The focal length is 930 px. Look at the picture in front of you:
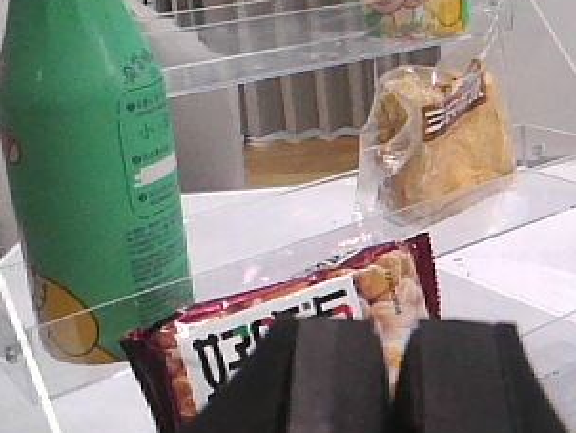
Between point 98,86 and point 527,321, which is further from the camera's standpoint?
point 527,321

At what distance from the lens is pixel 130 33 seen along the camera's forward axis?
0.376 m

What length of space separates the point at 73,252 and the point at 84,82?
68 mm

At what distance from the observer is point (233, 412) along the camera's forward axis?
9.3cm

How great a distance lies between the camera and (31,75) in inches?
14.35

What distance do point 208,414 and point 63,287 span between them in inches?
12.08

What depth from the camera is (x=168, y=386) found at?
14.11 inches

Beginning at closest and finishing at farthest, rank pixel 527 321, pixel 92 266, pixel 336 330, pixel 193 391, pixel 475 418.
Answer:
1. pixel 475 418
2. pixel 336 330
3. pixel 193 391
4. pixel 92 266
5. pixel 527 321

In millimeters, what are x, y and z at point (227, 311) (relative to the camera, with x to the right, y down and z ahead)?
(-23, 37, 370)

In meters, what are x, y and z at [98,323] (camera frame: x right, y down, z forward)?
(-0.074, 0.042, 0.386)

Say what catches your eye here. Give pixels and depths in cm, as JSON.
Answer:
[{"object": "green bottle", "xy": [81, 123], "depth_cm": 36.5}, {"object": "cracker bag", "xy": [227, 329], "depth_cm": 36.7}, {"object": "bread", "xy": [433, 132], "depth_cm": 47.2}]

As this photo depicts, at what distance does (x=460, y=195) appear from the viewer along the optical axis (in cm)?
49.8

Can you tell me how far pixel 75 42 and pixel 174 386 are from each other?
0.134 m

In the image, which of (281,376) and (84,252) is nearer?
(281,376)

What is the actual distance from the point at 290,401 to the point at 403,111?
1.267ft

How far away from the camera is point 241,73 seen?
473 millimetres

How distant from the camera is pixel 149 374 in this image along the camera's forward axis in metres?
0.360

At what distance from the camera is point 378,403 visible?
3.89 inches
